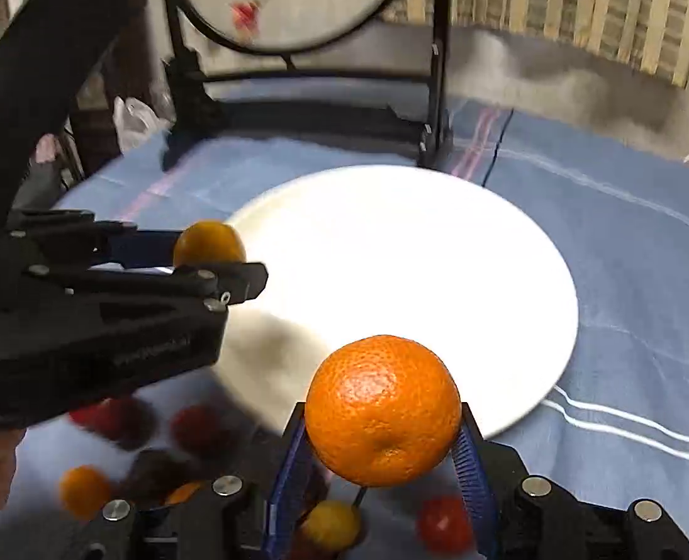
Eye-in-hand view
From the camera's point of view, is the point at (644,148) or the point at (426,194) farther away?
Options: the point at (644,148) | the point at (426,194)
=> the point at (644,148)
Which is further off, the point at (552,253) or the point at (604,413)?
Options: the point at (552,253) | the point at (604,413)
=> the point at (552,253)
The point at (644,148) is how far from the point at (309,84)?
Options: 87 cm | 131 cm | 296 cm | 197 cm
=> 87 cm
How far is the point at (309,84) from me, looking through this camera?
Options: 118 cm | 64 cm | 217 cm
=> 64 cm
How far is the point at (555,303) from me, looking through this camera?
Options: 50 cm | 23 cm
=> 23 cm
